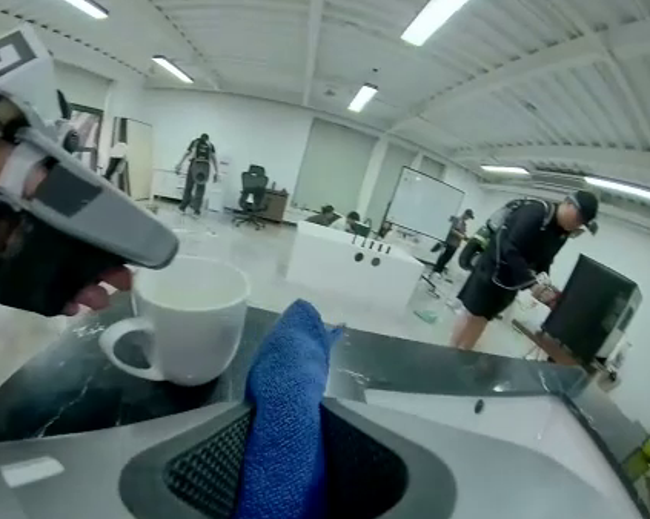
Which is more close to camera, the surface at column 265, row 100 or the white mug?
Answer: the white mug
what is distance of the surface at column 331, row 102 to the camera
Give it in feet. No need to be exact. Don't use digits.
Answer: fourteen feet
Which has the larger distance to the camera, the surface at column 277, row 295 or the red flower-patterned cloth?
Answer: no red flower-patterned cloth in this image
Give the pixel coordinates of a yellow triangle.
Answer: not in this picture
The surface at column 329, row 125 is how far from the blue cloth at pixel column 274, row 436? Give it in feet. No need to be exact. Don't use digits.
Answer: seventeen feet
